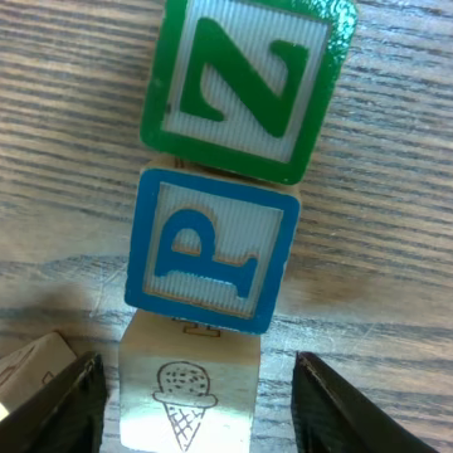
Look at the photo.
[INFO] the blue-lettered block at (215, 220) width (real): 2.9 cm.
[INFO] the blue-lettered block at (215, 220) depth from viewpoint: 7.5 cm.
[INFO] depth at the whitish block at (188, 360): 8.8 cm.
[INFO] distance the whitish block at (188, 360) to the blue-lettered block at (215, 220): 3.3 cm.
